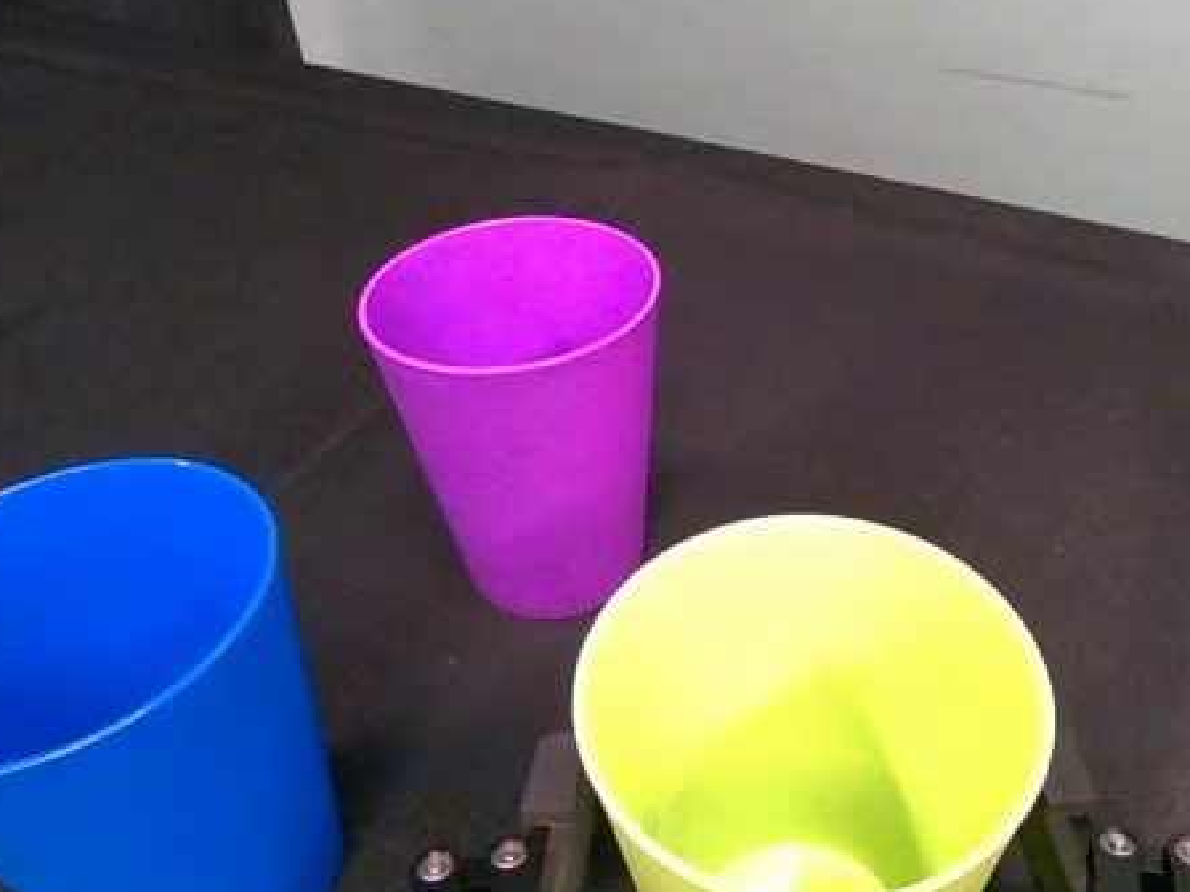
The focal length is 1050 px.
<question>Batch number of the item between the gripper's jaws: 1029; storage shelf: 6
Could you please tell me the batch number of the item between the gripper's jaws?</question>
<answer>1029</answer>
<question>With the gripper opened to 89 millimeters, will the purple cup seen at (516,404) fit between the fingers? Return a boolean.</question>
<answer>true</answer>
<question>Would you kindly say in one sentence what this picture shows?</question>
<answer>The picture shows a blue, a purple and a yellow-green cup on a dark surface, with the yellow-green one between a gripper's jaws.</answer>
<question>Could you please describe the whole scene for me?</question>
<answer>Three open, empty-looking cups stand on a dark surface: a blue one at the left, a purple one near the middle and a yellow-green one at the lower right. The yellow-green cup is between the jaws of the gripper at the bottom edge. A plain pale grey panel is visible at the upper right.</answer>
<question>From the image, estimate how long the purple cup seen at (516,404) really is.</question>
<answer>It measures roughly 94 millimeters.</answer>
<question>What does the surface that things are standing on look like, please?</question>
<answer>A dark, nearly black surface</answer>
